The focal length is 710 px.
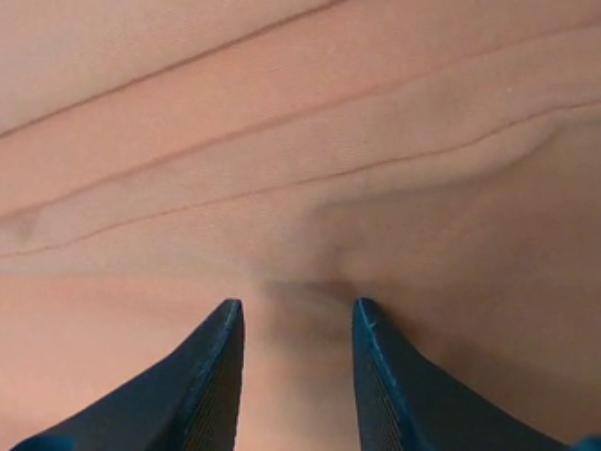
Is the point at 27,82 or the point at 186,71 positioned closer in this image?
the point at 186,71

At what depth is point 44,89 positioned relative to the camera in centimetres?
18.4

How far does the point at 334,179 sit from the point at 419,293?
28 mm

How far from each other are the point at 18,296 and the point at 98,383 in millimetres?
39

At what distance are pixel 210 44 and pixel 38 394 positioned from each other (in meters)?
0.131

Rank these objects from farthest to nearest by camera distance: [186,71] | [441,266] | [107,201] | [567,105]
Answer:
[107,201], [186,71], [441,266], [567,105]

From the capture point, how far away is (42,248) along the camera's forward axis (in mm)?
201

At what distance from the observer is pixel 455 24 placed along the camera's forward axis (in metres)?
0.123

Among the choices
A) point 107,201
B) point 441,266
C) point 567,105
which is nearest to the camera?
point 567,105

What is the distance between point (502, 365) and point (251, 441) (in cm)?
7.1

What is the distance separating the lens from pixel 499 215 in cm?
12.7

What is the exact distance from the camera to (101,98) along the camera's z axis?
0.586ft

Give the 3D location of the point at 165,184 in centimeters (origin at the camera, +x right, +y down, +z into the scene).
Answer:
(-3.2, -1.0, 16.9)

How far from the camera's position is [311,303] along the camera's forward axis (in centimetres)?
15.5

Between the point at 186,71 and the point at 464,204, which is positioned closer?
the point at 464,204

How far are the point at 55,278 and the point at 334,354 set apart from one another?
0.307 ft

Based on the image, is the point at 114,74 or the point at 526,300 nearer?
the point at 526,300

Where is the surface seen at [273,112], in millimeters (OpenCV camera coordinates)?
(-6, -24, 149)

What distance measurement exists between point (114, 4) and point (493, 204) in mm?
97

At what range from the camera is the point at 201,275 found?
0.563 ft

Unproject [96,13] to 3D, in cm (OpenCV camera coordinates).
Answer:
(-4.8, -5.0, 16.6)

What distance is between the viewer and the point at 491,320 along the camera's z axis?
13.1 cm

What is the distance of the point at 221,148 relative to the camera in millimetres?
156
